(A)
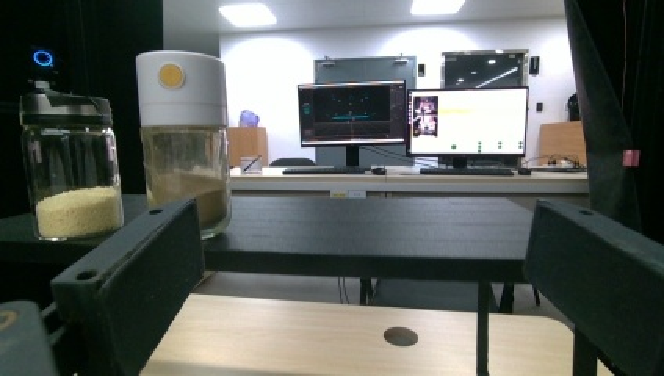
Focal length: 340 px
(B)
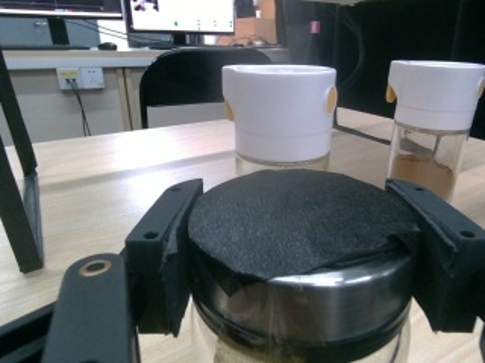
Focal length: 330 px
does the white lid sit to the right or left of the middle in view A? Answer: Left
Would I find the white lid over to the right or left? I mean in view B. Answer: Right
